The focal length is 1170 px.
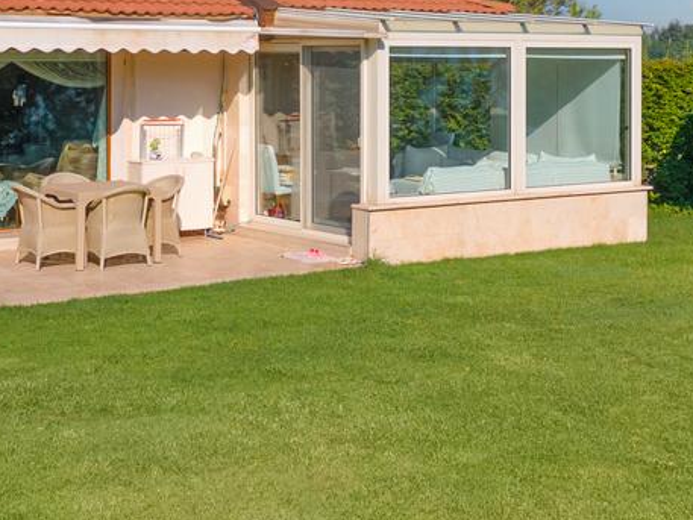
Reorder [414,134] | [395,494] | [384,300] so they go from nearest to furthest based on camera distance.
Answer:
[395,494] → [384,300] → [414,134]

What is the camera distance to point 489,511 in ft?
26.3

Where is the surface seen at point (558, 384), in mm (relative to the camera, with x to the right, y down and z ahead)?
(2008, 1153, 11324)

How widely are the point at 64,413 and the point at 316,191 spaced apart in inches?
401

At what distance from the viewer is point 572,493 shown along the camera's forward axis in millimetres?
8388

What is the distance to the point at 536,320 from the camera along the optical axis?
14.2 m

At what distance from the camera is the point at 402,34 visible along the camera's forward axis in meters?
18.3

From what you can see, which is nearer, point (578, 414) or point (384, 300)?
point (578, 414)

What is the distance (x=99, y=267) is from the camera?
686 inches

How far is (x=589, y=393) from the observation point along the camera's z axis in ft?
36.1

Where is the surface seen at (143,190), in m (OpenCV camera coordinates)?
(-3.04, -1.06, 17.42)

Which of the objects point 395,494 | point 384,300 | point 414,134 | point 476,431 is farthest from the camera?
point 414,134

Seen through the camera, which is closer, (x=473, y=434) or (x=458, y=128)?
(x=473, y=434)

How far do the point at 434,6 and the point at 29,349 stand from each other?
43.7ft

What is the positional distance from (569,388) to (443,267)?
22.8ft

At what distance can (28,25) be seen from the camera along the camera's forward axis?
657 inches

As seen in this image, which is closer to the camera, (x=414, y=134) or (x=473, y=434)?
(x=473, y=434)

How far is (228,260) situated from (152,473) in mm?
9694

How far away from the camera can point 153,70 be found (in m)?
20.0

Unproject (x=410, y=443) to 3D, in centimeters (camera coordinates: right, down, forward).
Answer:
(50, 142, 947)

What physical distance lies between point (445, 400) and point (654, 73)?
18919mm

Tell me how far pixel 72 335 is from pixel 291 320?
101 inches

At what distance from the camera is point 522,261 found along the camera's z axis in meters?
18.8
